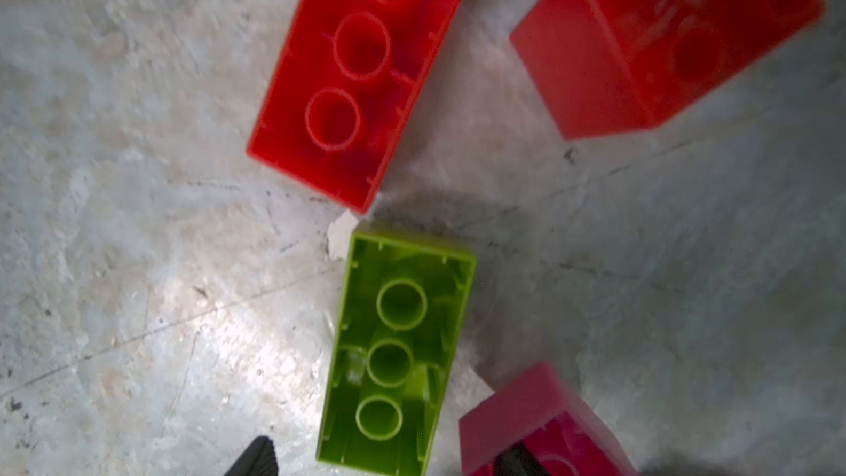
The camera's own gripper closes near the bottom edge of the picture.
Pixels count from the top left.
Is the pink brick at (536, 414) sitting left or right of the fingertips?
Answer:
right
How far sideways must you move the gripper to be aligned with the green brick at (408, 274)? Answer in millimetres. Positive means right.
Answer:
7
what depth is the green brick at (408, 274) at
Answer in millimetres.
Answer:
93
